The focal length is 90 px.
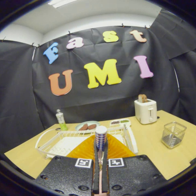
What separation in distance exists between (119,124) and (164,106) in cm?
63.5

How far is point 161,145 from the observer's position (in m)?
0.244

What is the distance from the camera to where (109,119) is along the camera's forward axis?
0.877 meters

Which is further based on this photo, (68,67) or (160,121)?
(68,67)

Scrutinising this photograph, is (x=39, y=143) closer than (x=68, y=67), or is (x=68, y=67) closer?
(x=39, y=143)

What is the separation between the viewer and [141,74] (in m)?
0.820

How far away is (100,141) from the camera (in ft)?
0.303

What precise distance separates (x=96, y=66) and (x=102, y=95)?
0.359 metres

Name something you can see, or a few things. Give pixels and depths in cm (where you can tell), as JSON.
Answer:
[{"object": "white wall", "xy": [98, 23]}, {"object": "ceiling light", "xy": [60, 2]}, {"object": "light wooden table", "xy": [155, 152], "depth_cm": 21.4}]

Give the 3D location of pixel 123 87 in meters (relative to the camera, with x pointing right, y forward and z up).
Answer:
(0.261, 0.853, 0.122)

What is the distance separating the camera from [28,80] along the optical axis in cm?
82.2

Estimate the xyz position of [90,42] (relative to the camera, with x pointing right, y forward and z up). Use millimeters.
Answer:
(-98, 854, 771)

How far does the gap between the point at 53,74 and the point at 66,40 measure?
590 mm

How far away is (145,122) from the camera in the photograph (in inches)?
20.33

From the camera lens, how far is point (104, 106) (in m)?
0.881

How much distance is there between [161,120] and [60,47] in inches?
55.30

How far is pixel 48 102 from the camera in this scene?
919 millimetres
